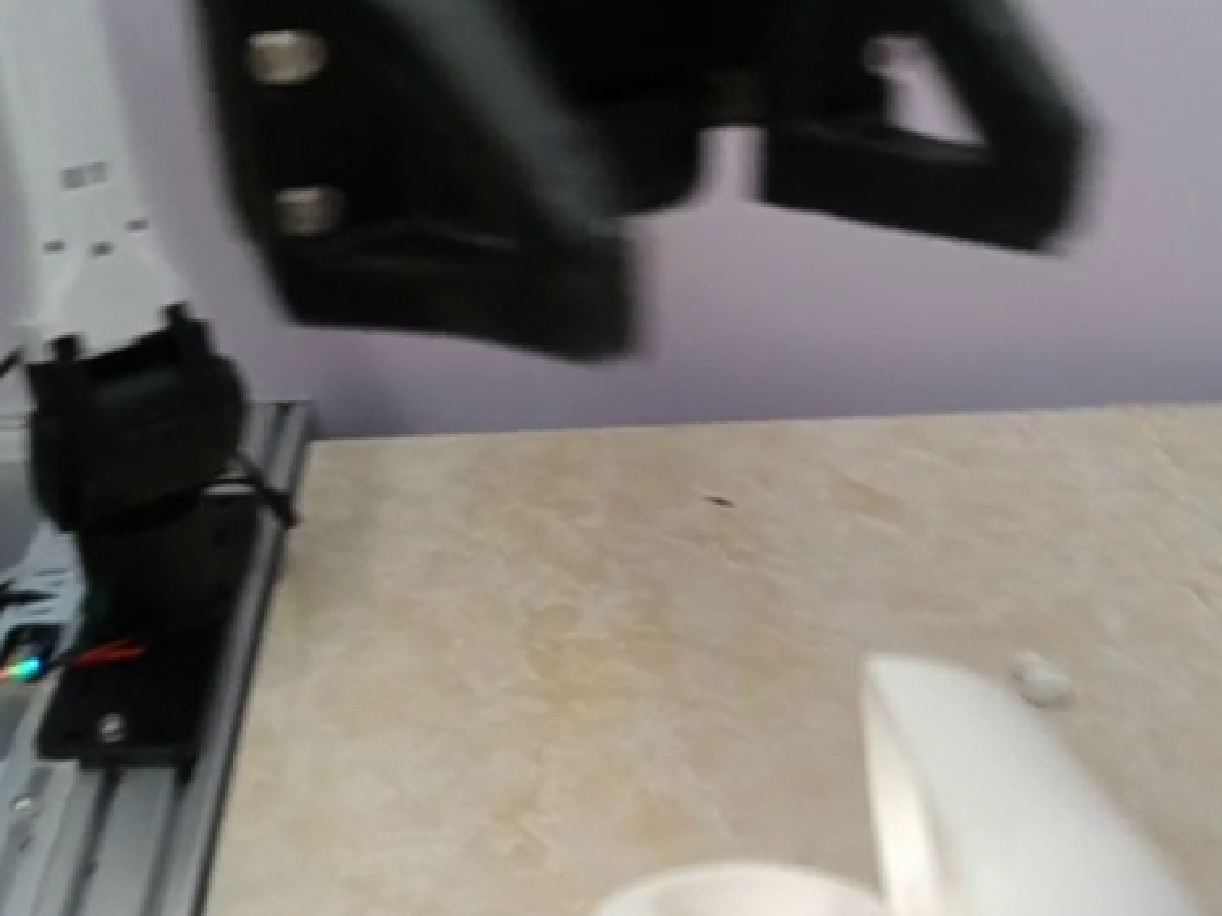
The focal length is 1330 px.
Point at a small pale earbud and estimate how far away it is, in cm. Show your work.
Location: (1037, 679)
Edge pixels: (1015, 663), (1070, 704)
Span in pixels = √((1070 − 1015)² + (704 − 663)²) = 69 px
Physical span ≈ 3.0 cm
Depth = focal length × physical span ÷ span in pixels = 1330 × 3.0 ÷ 69 = 57.8 cm
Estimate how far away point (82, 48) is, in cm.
46.5
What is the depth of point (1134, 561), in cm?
66.5
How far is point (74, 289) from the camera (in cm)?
47.9
